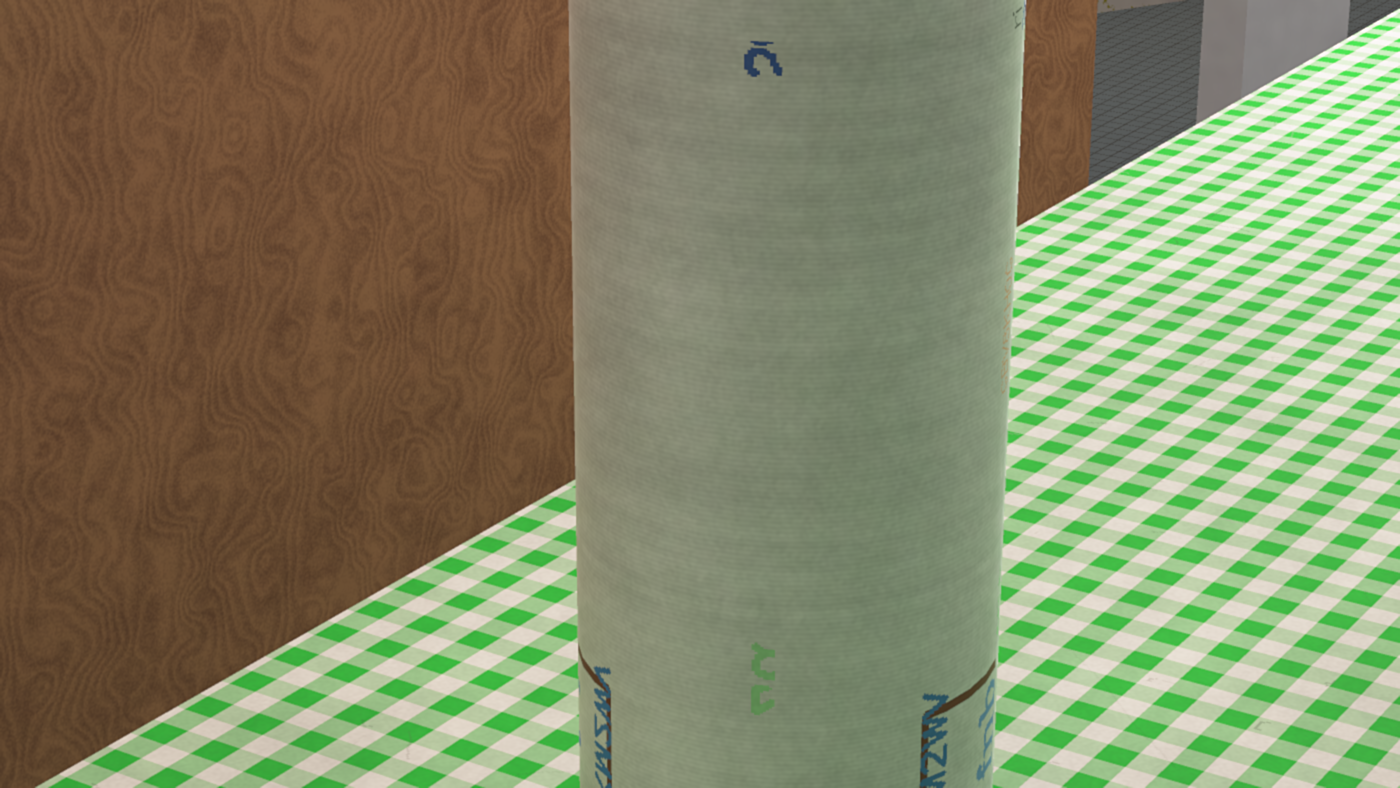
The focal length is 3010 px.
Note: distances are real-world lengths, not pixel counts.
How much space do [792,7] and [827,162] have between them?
0.059ft

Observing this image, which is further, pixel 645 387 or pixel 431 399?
pixel 431 399

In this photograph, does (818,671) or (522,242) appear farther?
(522,242)

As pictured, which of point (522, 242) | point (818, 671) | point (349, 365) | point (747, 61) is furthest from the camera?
point (522, 242)

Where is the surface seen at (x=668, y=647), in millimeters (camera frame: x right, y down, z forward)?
(-4, 30, 357)

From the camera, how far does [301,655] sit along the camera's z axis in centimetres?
45.4

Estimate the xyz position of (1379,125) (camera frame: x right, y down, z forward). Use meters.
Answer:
(0.162, -0.064, 0.720)

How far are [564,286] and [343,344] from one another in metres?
0.104

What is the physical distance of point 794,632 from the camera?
352 millimetres

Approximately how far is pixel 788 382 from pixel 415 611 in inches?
5.66

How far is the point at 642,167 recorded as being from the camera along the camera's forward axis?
1.109 ft

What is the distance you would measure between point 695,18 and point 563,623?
6.23 inches

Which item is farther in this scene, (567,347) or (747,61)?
(567,347)

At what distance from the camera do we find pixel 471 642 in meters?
0.458

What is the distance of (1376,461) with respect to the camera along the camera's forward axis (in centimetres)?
52.6

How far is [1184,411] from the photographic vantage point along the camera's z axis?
1.796 feet

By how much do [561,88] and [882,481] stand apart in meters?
0.545

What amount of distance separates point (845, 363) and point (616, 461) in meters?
0.032

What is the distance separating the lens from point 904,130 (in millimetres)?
332

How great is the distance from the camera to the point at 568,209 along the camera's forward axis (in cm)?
89.4

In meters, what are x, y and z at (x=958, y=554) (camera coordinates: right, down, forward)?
(0.031, 0.019, 0.357)

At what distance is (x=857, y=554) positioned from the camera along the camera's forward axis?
34.9 cm

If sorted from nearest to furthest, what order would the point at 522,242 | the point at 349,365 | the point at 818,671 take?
the point at 818,671 < the point at 349,365 < the point at 522,242
